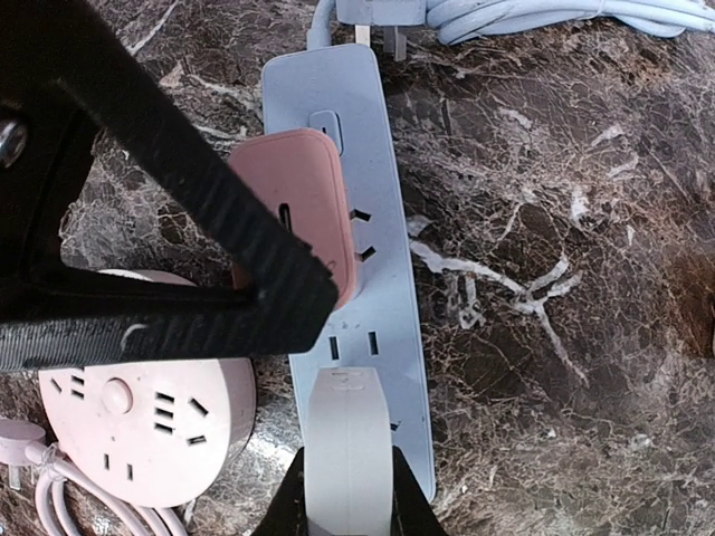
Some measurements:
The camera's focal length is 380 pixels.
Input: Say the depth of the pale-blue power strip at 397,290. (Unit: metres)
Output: roughly 0.122 metres
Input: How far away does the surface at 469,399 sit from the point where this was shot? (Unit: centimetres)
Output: roughly 14.4 centimetres
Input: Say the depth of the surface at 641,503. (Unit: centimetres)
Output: roughly 13.3 centimetres
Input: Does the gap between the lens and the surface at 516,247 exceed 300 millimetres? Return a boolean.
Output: false
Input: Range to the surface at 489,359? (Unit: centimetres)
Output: roughly 14.4 centimetres
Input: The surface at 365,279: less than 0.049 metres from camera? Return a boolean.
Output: false
